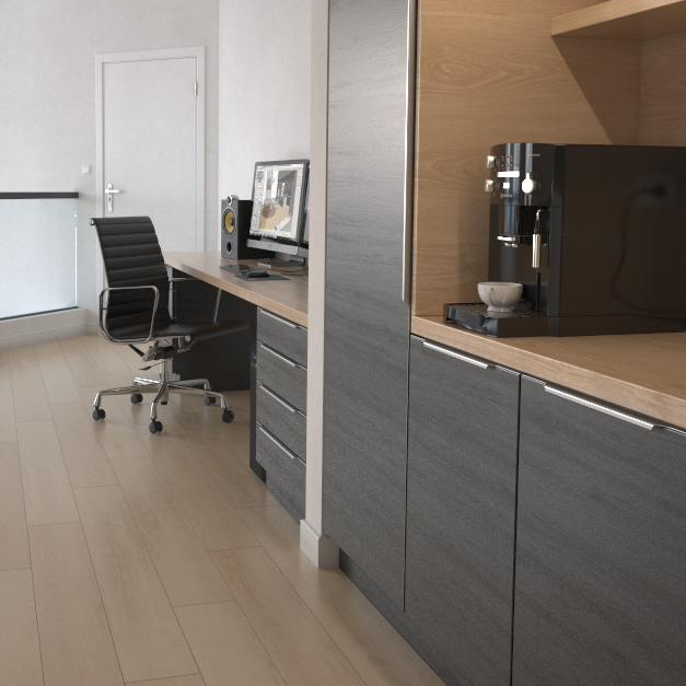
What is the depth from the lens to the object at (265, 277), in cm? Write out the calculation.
Edges: (234, 277), (288, 277)
Physical size parallel to the image plane ≈ 23.9 cm
Size in the image = 288 − 234 = 54 px
Focal length ≈ 970 px
Depth = focal length × physical size ÷ size in the image = 970 × 23.9 ÷ 54 = 429.3 cm
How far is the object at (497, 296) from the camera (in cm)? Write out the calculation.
Edges: (478, 293), (522, 293)
Physical size parallel to the image plane ≈ 9.5 cm
Size in the image = 522 − 478 = 44 px
Depth = focal length × physical size ÷ size in the image = 970 × 9.5 ÷ 44 = 209.4 cm
